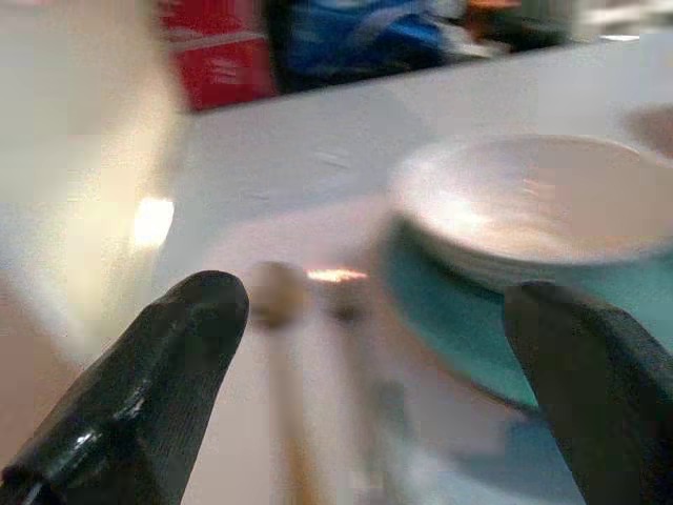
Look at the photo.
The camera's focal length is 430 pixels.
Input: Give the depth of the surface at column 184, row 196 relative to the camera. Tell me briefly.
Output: About 45 centimeters.
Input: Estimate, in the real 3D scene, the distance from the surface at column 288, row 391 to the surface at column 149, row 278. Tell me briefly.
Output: It's about 17 centimeters.
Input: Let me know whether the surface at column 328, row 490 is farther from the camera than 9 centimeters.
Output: yes
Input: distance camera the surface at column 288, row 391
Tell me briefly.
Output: Looks like 23 centimeters.
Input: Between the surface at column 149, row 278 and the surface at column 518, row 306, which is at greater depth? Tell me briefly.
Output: The surface at column 149, row 278, I'd say.
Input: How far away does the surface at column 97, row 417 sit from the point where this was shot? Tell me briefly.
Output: Roughly 6 centimeters.
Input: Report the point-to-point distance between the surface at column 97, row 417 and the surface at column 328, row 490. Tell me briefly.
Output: It's about 16 centimeters.
